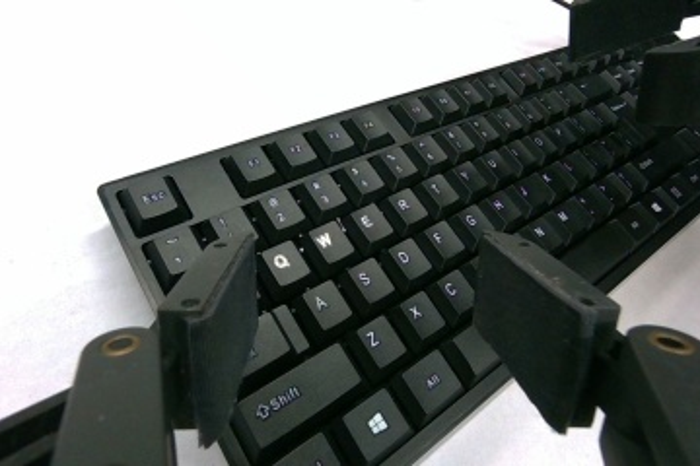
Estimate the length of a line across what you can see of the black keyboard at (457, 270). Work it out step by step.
Actual size ≈ 13.3 cm
Edge pixels: (405, 95), (494, 391)
Size in pixels = √((494 - 405)² + (391 - 95)²) = 309 px
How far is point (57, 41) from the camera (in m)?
0.193
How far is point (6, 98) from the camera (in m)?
0.171
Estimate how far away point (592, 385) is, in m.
0.070
